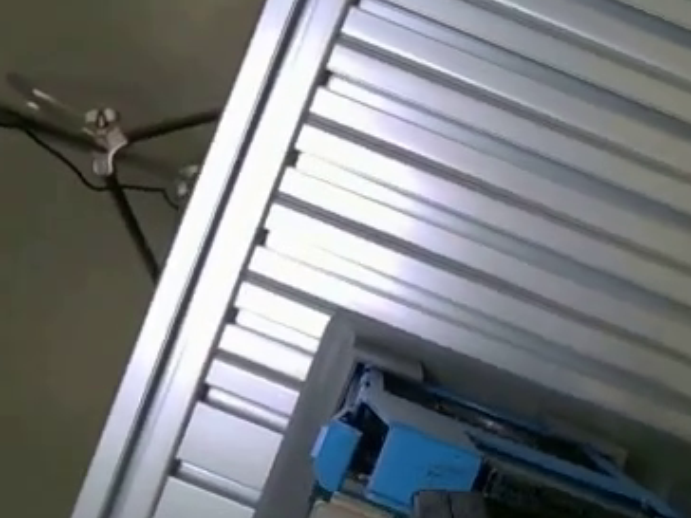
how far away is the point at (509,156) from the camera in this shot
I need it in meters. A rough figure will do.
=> About 0.35m.
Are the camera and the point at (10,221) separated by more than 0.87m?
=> Yes.
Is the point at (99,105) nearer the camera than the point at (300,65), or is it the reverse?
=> The point at (300,65).
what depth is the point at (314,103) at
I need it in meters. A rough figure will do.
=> About 0.36m.
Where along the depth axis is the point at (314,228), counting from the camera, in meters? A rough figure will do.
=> About 0.36m.
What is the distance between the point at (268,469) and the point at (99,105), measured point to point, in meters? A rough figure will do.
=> About 1.02m.
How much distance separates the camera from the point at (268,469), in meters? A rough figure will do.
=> About 0.36m.
